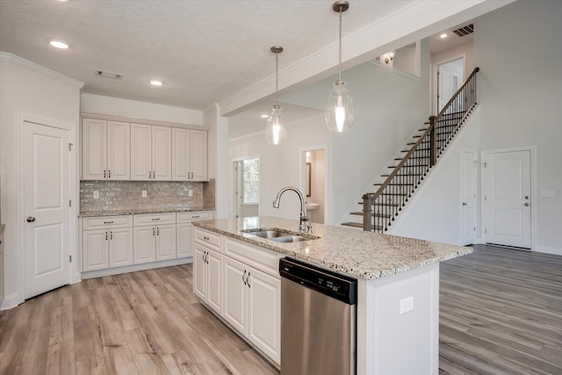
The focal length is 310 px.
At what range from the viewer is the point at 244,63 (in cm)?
363

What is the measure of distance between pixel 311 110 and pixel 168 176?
271cm

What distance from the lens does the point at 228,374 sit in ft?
7.13

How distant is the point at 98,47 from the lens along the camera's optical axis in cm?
321

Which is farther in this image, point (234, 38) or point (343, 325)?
point (234, 38)

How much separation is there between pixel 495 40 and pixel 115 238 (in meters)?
8.26

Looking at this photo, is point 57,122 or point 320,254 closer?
point 320,254

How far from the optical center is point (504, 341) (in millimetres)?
2596

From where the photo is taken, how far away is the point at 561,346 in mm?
2506

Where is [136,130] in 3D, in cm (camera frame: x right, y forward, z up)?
(-230, 495, 91)

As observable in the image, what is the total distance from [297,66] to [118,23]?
1816 millimetres

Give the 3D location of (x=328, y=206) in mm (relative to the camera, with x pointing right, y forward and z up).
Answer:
(887, 5770, -358)

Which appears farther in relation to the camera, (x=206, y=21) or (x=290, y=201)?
(x=290, y=201)

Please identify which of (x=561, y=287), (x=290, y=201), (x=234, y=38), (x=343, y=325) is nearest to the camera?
(x=343, y=325)

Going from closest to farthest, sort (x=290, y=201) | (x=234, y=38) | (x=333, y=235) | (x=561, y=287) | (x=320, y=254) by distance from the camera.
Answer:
1. (x=320, y=254)
2. (x=333, y=235)
3. (x=234, y=38)
4. (x=561, y=287)
5. (x=290, y=201)

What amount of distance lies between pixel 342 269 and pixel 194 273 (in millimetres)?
2359

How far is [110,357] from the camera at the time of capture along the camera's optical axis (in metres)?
2.38

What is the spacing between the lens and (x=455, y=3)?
2.14 metres

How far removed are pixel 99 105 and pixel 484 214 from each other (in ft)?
25.2

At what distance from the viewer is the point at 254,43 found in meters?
3.13

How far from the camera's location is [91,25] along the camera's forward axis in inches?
109

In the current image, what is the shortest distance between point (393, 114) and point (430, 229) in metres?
2.80

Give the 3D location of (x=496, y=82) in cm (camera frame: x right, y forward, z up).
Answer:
(455, 657, 221)
